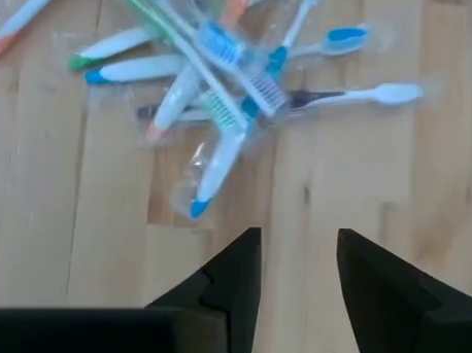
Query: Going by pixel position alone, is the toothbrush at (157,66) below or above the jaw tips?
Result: above
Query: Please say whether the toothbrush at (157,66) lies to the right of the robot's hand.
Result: no
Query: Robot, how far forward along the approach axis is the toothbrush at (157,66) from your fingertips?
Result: roughly 13 cm
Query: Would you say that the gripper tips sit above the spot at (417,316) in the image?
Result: yes
